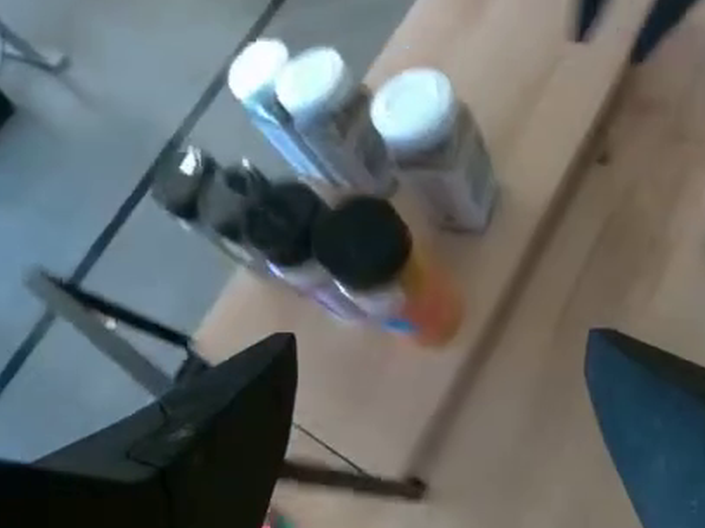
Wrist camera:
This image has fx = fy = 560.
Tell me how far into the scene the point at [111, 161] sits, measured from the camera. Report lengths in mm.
~2134mm
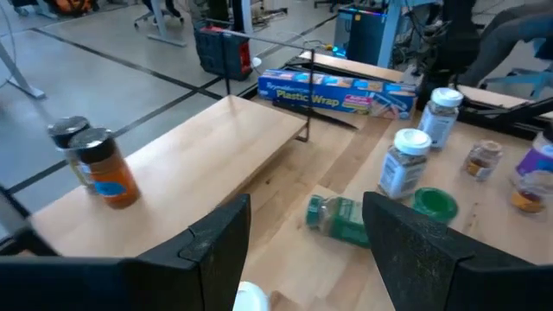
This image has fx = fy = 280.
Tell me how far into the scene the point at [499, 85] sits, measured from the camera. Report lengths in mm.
~2226mm
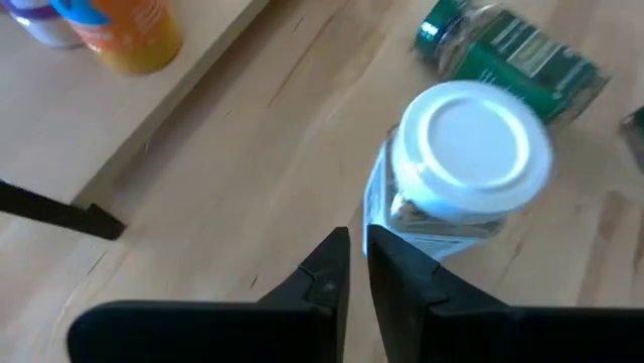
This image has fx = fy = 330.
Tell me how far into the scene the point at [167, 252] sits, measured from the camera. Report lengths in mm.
~189mm
